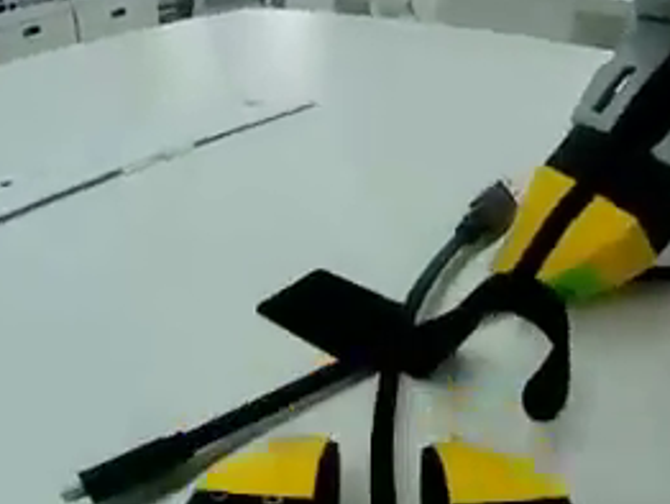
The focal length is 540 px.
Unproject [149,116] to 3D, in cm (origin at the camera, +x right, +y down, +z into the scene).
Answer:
(-14.5, -10.2, 39.1)

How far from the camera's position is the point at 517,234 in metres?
0.188

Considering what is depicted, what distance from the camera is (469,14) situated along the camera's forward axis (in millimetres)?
4795

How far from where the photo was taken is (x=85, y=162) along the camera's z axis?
31.4 cm

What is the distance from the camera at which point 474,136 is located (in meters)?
0.333

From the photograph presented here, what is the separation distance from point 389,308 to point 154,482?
0.099 meters

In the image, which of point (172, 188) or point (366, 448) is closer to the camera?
point (366, 448)

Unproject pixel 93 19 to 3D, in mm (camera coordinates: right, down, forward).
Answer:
(-1054, -958, 1976)

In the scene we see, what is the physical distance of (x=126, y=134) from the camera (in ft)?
1.173

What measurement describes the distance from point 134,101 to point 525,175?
33.5 centimetres

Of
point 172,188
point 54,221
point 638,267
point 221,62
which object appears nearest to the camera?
point 638,267

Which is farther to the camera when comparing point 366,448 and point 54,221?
point 54,221

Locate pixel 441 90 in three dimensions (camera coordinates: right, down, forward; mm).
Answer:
(88, -133, 426)

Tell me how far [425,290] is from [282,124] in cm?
21.1

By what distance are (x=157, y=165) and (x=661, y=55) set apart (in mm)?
272

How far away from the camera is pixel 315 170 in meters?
0.294

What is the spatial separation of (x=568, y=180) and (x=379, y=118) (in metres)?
0.206

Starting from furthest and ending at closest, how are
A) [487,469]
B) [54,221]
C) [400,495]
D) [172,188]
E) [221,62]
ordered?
[221,62] > [172,188] > [54,221] > [400,495] > [487,469]

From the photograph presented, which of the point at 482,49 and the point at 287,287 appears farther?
the point at 482,49

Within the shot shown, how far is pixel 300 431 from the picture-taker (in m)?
0.143

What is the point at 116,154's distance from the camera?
32.2cm

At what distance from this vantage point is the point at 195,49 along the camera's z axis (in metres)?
0.634

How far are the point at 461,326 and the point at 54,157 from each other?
0.297 m
